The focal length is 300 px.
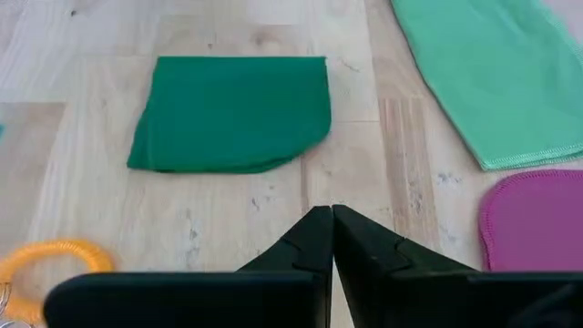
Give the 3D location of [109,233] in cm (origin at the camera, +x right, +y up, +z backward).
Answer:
(-9.4, -3.3, -15.0)

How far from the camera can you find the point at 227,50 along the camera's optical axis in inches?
7.45

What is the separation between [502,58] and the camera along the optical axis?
0.610 feet

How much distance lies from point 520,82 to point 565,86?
2.6 cm

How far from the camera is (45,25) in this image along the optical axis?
0.645 ft

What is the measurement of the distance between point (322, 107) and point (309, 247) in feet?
0.39

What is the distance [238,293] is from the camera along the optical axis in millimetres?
36

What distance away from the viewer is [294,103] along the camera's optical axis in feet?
0.58

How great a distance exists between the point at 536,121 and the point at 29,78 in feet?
1.01

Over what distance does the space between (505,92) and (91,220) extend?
24.6 centimetres

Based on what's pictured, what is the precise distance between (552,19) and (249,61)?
0.673ft

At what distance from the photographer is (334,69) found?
0.605 ft

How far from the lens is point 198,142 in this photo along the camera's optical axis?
0.17 meters

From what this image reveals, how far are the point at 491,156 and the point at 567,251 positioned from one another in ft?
0.19

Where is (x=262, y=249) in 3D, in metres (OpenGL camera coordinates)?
(-0.016, -0.040, -0.147)

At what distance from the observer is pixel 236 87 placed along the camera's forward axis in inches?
7.05

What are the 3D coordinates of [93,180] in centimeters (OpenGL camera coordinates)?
(-11.0, -0.7, -16.0)

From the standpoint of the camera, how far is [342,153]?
0.541ft
